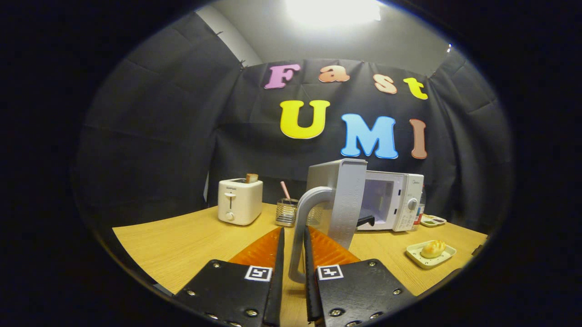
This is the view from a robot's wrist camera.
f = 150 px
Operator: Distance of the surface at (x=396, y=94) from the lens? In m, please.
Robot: roughly 0.764 m
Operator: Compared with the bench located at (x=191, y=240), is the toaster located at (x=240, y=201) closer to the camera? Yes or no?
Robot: no
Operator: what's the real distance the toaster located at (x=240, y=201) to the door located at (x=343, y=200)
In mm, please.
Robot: roughly 389 mm
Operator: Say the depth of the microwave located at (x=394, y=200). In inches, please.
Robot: roughly 16.4 in
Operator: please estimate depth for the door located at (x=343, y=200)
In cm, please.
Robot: roughly 13.3 cm
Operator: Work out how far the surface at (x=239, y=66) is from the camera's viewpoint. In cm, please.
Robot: roughly 95.4 cm
